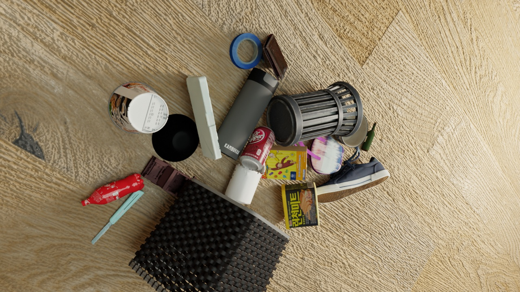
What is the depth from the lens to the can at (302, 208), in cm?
112.2
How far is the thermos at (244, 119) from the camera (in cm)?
98.8
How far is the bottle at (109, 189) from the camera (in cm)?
87.3
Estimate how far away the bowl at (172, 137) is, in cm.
92.6
